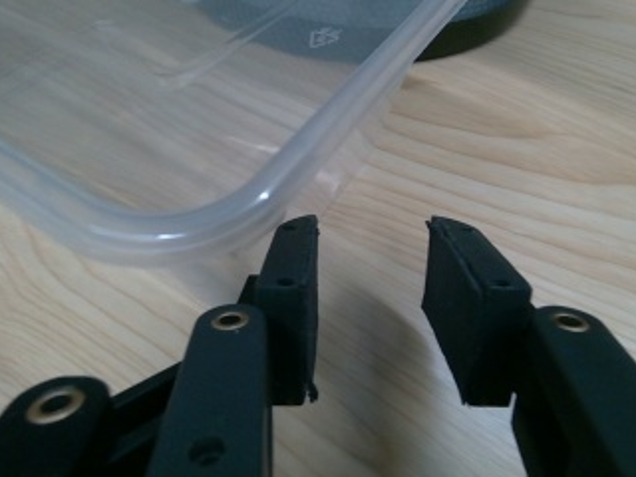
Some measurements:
Prompt: Please report the distance between the lens and pixel (x=114, y=88). Reply in plain English.
Response: The z-distance from the camera to pixel (x=114, y=88) is 0.17 m.

Prompt: Please report the distance between the lens and pixel (x=517, y=165). Reply in plain English.
Response: The z-distance from the camera to pixel (x=517, y=165) is 0.15 m.

Prompt: Please report the distance between the lens and pixel (x=474, y=388). Reply in plain English.
Response: The z-distance from the camera to pixel (x=474, y=388) is 0.08 m.

